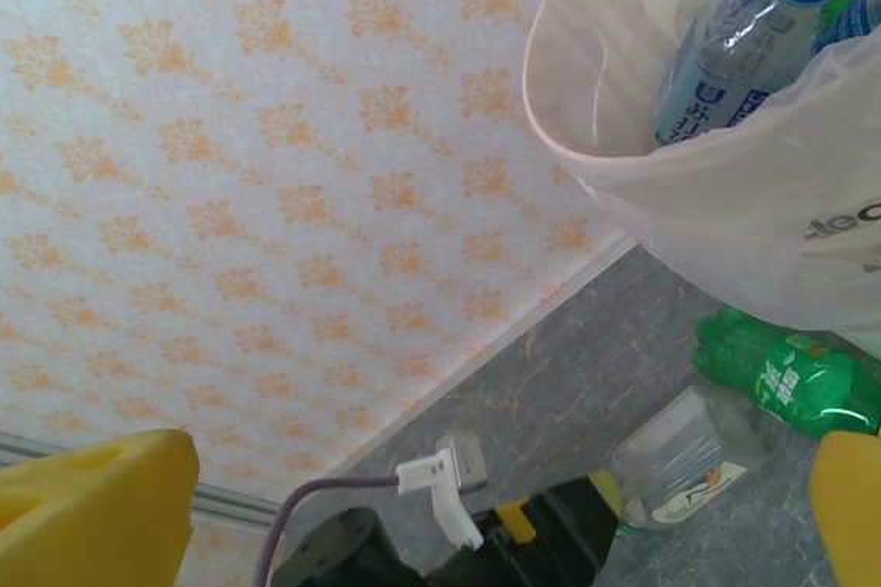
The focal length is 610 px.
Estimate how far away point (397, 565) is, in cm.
36.5
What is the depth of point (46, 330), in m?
0.70
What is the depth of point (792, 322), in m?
0.25
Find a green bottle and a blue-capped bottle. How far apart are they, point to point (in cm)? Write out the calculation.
Green bottle: at (808, 383), depth ≈ 38.5 cm
Blue-capped bottle: at (745, 49), depth ≈ 27.8 cm
Gap in the image plane ≈ 19.8 cm
Depth gap = 38.5 - 27.8 = 10.7 cm
Total distance = √(gap in the image plane² + depth gap²) = √(19.8² + 10.7²) = 22.5 cm
